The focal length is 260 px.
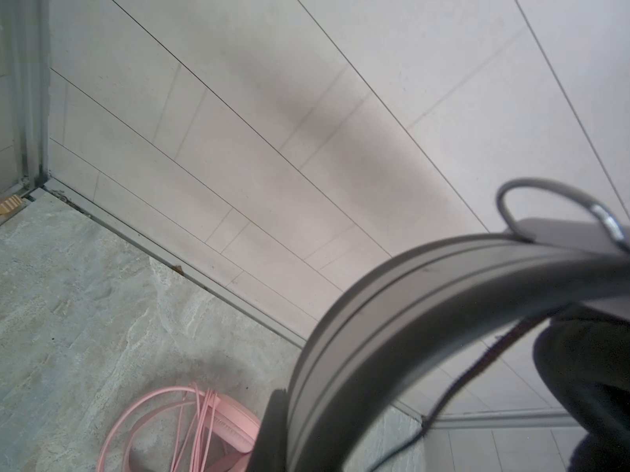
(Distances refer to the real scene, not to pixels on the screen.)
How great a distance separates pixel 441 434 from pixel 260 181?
93.8cm

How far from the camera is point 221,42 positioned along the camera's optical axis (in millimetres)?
296

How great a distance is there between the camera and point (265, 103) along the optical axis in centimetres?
33.2

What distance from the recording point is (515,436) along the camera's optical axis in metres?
0.731

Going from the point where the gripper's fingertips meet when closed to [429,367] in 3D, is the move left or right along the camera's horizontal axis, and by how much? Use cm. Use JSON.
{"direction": "right", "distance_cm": 3.0}

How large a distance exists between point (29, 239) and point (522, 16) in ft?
2.181

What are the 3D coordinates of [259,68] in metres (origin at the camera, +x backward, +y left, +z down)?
(-0.308, 0.066, -0.179)

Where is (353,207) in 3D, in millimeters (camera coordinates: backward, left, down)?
(-412, -56, -39)

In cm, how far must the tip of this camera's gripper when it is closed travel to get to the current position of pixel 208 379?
46.4

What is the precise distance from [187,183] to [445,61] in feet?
1.238

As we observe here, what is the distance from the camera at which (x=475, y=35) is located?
10.70 inches

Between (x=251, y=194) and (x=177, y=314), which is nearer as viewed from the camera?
(x=251, y=194)

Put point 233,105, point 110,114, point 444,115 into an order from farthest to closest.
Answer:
point 110,114
point 233,105
point 444,115

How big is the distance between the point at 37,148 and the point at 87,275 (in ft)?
0.693

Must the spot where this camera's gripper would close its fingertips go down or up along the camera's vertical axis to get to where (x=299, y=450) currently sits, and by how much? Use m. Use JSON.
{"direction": "up", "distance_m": 0.018}

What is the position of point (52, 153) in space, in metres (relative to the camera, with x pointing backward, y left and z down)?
(-0.418, 0.453, -0.133)

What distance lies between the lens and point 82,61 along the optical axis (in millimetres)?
323

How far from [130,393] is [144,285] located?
0.170m

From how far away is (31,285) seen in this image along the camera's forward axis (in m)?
0.350

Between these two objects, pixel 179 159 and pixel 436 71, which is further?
pixel 179 159

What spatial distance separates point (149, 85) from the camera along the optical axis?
0.334 metres

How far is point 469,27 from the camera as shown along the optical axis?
269 mm

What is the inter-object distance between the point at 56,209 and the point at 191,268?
0.248 metres

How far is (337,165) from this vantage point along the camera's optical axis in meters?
0.372

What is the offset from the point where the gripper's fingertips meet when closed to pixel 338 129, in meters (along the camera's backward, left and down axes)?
(-0.250, -0.037, -0.179)

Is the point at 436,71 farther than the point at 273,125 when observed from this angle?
No

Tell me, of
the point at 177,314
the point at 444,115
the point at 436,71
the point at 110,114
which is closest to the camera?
the point at 436,71
